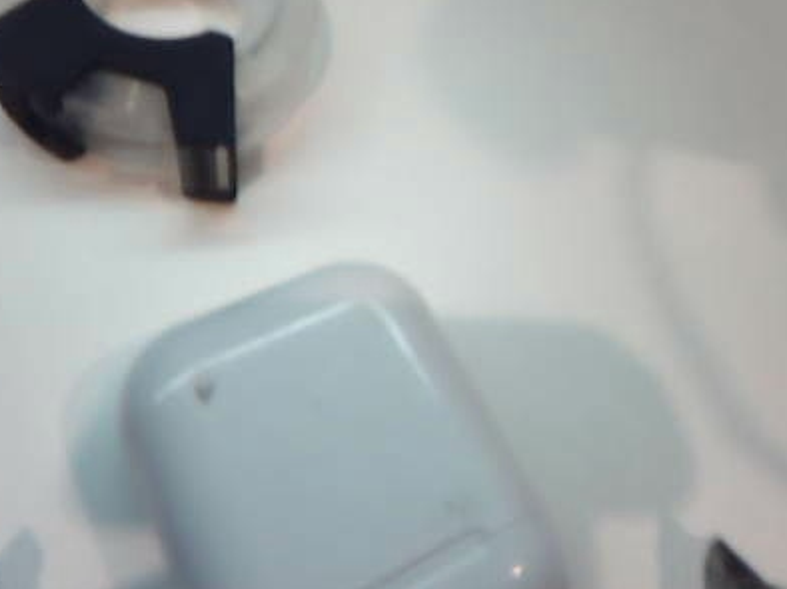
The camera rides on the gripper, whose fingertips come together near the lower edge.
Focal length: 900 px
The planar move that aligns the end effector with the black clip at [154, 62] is 32 millimetres left and 35 millimetres up.
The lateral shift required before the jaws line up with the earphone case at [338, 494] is 2 millimetres left.
